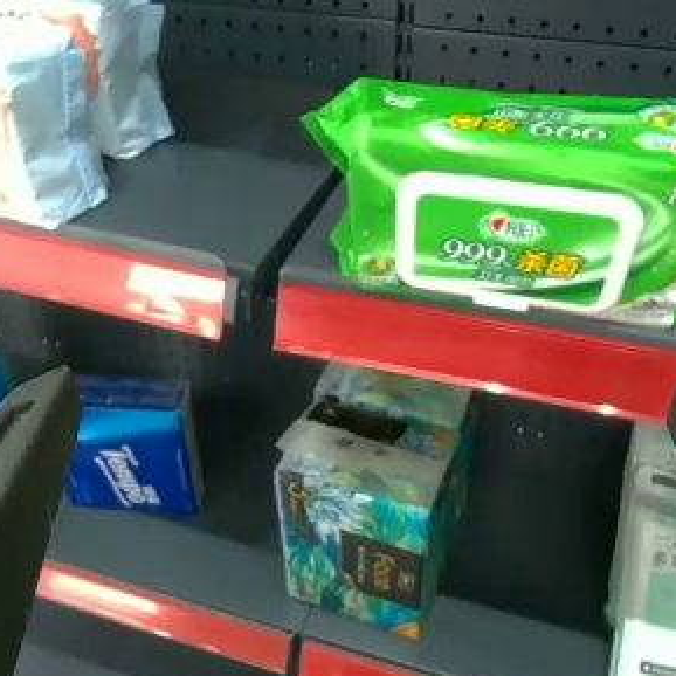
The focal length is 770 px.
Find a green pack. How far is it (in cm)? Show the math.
Position in the image: (543, 199)
Endpoints: (540, 307), (552, 97)
Apparent size = √((552 − 540)² + (307 − 97)²) = 210 px
True size ≈ 10.7 cm
Depth = focal length × true size / apparent size = 770 × 10.7 / 210 = 39.2 cm
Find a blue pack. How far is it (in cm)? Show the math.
Position in the image: (132, 471)
Endpoints: (133, 509), (140, 378)
Apparent size = √((140 − 133)² + (509 − 378)²) = 131 px
True size ≈ 15.7 cm
Depth = focal length × true size / apparent size = 770 × 15.7 / 131 = 92.3 cm
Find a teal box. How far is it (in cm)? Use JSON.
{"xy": [373, 471], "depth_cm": 65.5}
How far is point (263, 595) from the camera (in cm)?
81.4
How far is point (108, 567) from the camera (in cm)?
85.4
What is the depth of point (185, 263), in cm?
49.0
